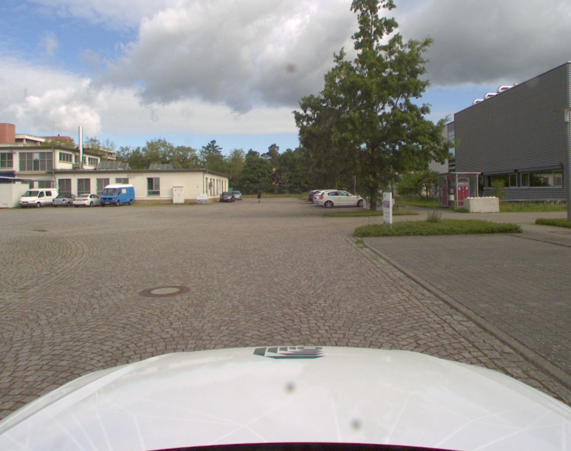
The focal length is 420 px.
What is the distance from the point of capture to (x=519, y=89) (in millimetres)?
29973

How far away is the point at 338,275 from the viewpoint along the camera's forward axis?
7493mm

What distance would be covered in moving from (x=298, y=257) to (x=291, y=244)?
2301 millimetres

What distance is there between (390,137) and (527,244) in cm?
1311

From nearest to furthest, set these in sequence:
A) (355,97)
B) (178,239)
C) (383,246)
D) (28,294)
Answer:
(28,294), (383,246), (178,239), (355,97)

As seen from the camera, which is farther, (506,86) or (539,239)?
(506,86)

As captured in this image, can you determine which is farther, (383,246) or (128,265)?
(383,246)

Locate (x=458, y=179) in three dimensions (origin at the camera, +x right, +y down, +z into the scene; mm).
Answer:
(10428, -2758, 25351)

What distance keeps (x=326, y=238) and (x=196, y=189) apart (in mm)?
41049

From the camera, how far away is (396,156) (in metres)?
25.1

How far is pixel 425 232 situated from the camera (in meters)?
13.3

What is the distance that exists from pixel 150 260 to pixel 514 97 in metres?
30.5

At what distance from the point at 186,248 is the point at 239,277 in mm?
4211

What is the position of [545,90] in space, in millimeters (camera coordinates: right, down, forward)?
(16905, -8708, 26843)

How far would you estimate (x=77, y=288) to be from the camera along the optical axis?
22.8 feet

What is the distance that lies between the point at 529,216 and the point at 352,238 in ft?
36.7

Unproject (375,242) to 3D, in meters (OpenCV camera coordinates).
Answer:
(2.43, 0.44, 11.49)

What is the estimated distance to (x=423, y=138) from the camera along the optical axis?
836 inches

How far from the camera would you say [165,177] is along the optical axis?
51.7 metres

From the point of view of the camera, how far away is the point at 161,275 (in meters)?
7.98

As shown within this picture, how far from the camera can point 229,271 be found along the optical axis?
26.4 feet

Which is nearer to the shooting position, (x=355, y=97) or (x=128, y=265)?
(x=128, y=265)

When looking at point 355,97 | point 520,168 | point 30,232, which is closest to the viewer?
point 30,232
